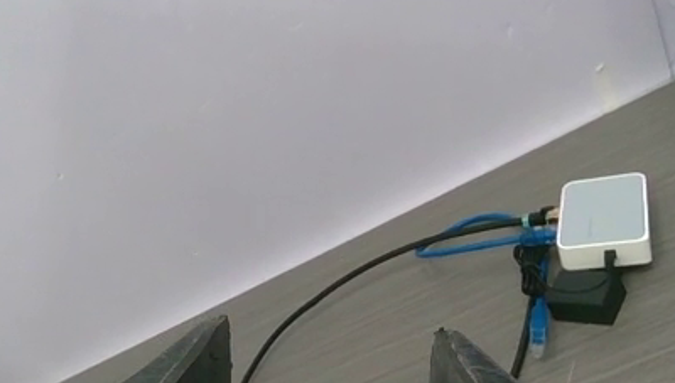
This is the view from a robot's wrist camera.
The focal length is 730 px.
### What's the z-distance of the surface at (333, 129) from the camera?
It's about 32 in away.

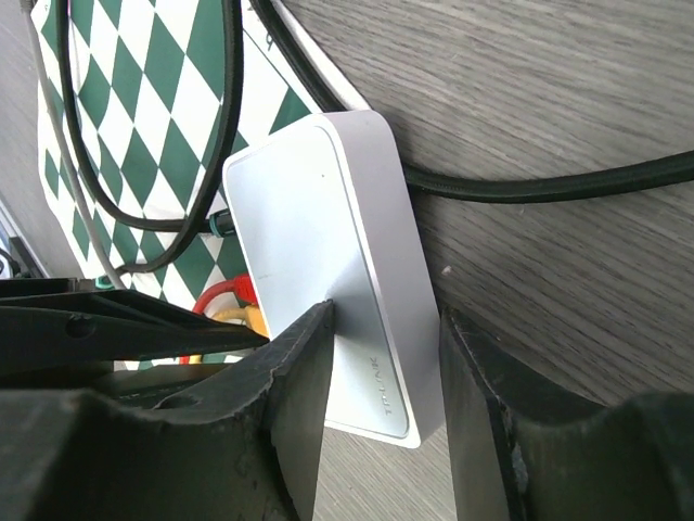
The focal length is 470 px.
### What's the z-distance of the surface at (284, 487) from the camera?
It's about 3 in away.

